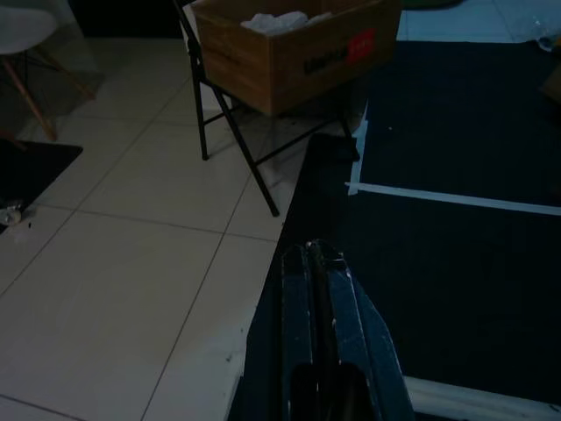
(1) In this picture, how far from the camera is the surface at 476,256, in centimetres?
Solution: Around 102 centimetres.
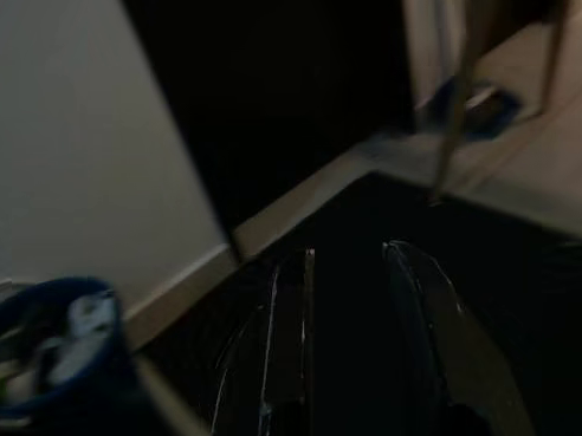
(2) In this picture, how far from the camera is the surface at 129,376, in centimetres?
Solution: Around 105 centimetres.
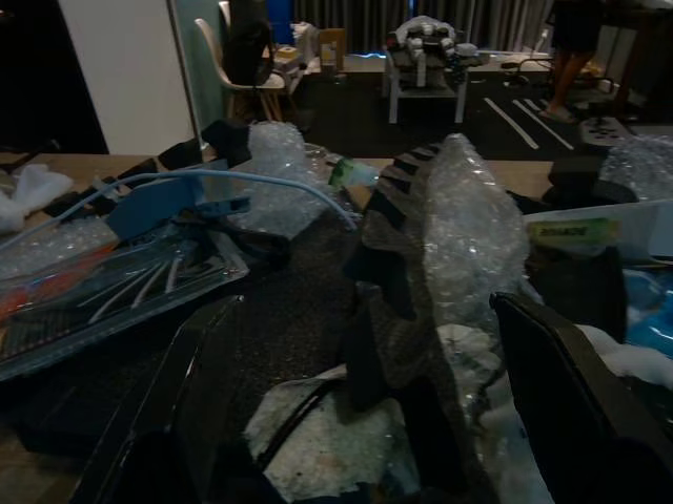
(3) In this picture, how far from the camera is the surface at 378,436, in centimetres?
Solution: Around 13 centimetres.
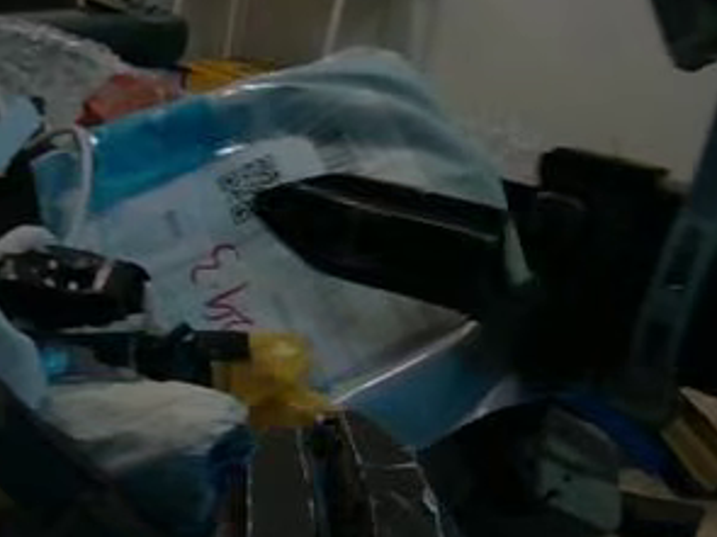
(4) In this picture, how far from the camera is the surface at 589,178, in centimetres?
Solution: Around 28 centimetres.
